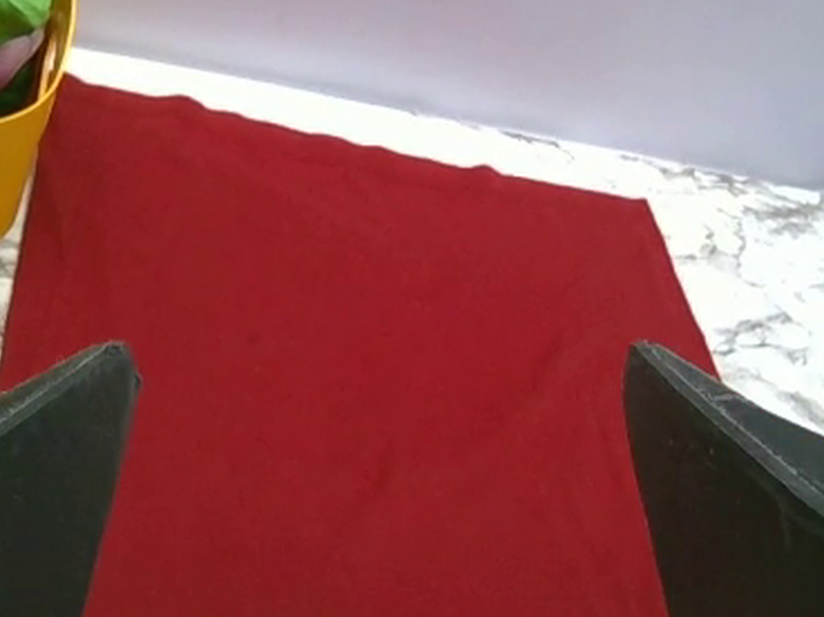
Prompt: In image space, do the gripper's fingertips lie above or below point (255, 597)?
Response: above

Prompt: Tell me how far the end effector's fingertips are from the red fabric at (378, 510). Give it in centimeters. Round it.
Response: 35

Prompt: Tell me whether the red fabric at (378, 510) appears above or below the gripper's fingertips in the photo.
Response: below

